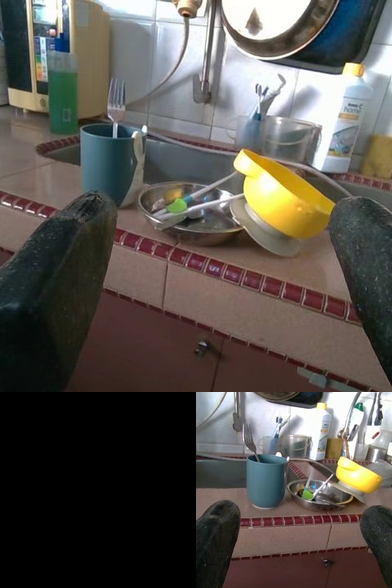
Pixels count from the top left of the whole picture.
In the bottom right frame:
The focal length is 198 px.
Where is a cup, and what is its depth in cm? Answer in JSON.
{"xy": [266, 480], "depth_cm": 35.3}
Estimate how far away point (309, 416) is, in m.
0.844
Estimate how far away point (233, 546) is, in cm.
9.3
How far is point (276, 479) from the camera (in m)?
0.356
